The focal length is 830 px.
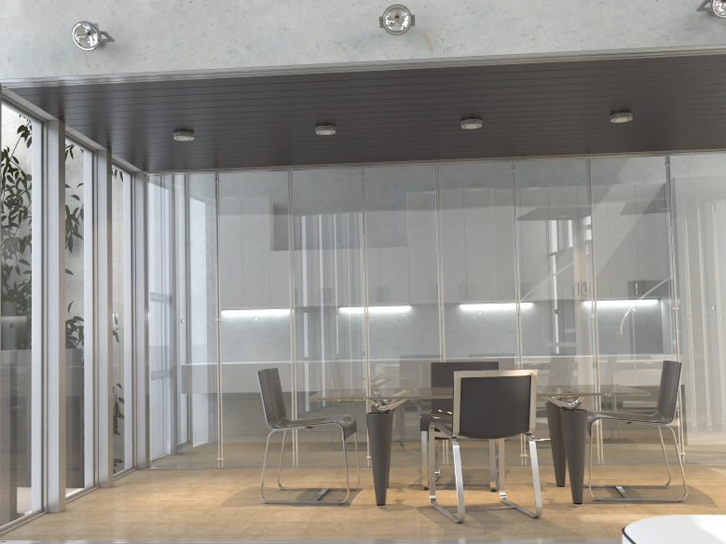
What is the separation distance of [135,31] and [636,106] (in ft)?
11.1

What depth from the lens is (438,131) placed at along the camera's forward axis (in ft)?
20.8

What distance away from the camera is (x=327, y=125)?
606 cm

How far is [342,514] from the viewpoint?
5307 millimetres

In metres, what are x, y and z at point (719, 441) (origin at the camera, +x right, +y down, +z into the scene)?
(3.04, 1.44, 7.09)

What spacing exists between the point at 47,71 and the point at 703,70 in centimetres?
389

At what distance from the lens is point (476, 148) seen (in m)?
6.95

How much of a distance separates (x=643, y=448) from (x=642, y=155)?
255cm

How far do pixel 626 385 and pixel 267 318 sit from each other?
10.5 ft

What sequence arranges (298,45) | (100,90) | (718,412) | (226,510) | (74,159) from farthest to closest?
(718,412) > (74,159) > (226,510) > (100,90) > (298,45)

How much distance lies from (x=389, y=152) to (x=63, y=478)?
3605 millimetres

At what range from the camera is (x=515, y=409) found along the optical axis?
16.8 ft

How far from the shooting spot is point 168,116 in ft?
18.8

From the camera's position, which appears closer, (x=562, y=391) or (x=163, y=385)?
(x=562, y=391)

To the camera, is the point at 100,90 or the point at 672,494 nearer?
the point at 100,90

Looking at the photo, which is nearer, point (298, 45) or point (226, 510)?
point (298, 45)

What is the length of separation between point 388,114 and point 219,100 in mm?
1194

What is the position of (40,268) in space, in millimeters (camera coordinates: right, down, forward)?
(-2215, -22, 5635)

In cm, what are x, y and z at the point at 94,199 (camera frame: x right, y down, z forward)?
(-216, -58, 662)

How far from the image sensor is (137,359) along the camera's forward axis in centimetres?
743

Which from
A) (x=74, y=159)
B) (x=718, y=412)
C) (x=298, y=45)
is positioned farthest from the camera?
(x=718, y=412)

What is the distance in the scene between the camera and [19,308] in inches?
209

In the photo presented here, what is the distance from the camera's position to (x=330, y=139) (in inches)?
256
